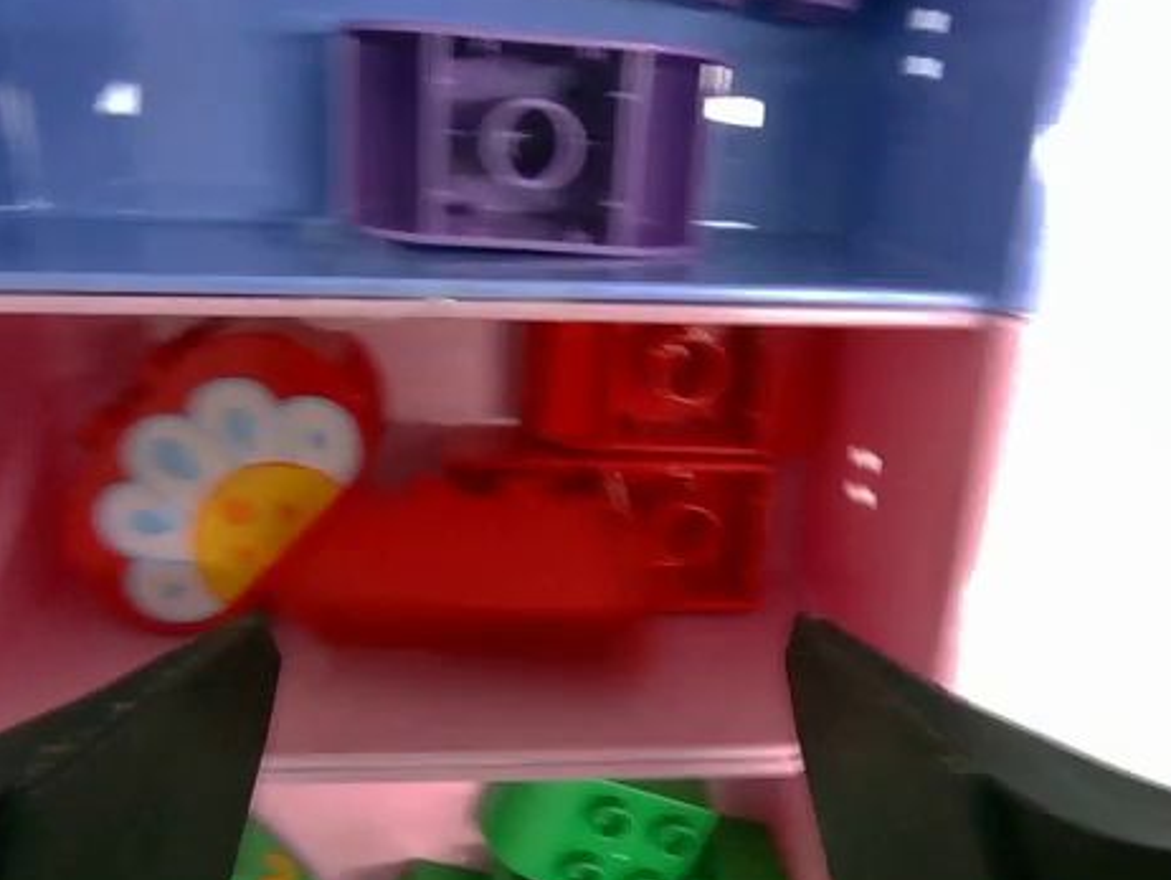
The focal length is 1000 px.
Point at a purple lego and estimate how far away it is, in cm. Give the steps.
Pixel: (492, 140)
Edges: (348, 130), (697, 156)
Apparent span = √((697 − 348)² + (156 − 130)²) = 350 px
Physical span ≈ 5.6 cm
Distance from the camera = focal length × physical span ÷ apparent span = 1000 × 5.6 ÷ 350 = 16.0 cm
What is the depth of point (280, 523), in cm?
17.9
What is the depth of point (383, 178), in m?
0.159
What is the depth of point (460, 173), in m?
0.153
